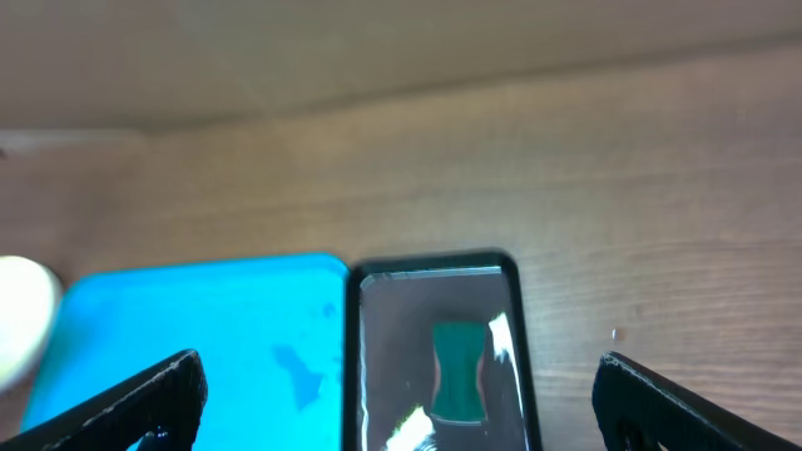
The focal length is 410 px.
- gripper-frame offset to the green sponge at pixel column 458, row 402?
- 5.7 cm to the right, 24.8 cm down, 21.3 cm forward.
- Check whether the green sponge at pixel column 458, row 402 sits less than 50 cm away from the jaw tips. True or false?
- True.
